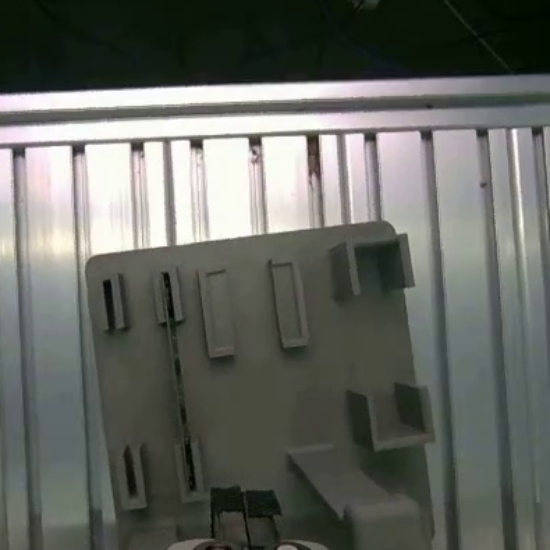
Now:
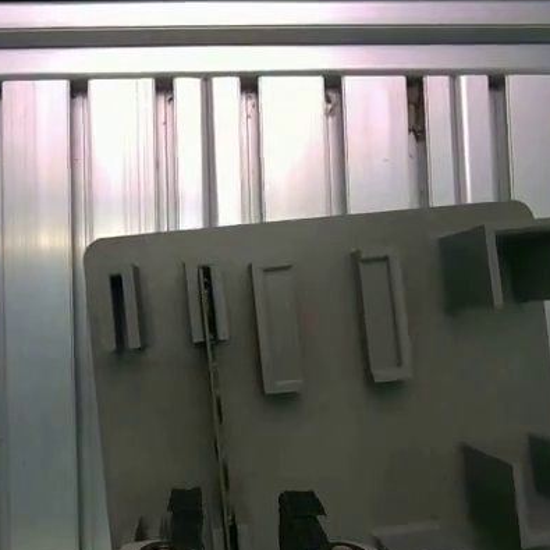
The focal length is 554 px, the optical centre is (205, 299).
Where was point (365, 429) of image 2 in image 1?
[279, 380]
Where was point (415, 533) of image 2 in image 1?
[315, 450]
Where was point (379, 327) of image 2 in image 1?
[286, 310]
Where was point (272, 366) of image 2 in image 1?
[213, 338]
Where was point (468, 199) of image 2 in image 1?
[351, 219]
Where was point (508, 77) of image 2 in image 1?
[378, 134]
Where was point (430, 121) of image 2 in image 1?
[324, 165]
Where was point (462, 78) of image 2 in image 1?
[346, 136]
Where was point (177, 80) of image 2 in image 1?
[146, 143]
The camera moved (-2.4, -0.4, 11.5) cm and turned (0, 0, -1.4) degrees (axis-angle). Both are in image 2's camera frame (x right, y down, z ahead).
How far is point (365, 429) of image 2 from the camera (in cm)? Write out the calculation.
Match in image 1: (279, 380)
Lens distortion: small
Without the rotation = (279, 380) rotated by (0, 0, 1.4) degrees = (277, 382)
Shift in x = 277 − 365 = -88 px
Pixels from centre = 277 − 205 = 72 px
Depth = (focal length × move right − pixels from centre × move ahead) / shift = (554 × (-2.4) − 72 × 11.5) / (-88) = (-1329.6 − 828) / (-88) = -2157.6 / (-88) = 24.5 cm
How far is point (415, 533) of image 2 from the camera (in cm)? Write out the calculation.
Match in image 1: (315, 450)
Lens distortion: small
Without the rotation = (315, 450) rotated by (0, 0, 1.4) degrees = (311, 453)
Shift in x = 311 − 415 = -104 px
Pixels from centre = 311 − 205 = 106 px
Depth = (focal length × move right − pixels from centre × move ahead) / shift = (554 × (-2.4) − 106 × 11.5) / (-104) = (-1329.6 − 1219) / (-104) = -2548.6 / (-104) = 24.5 cm
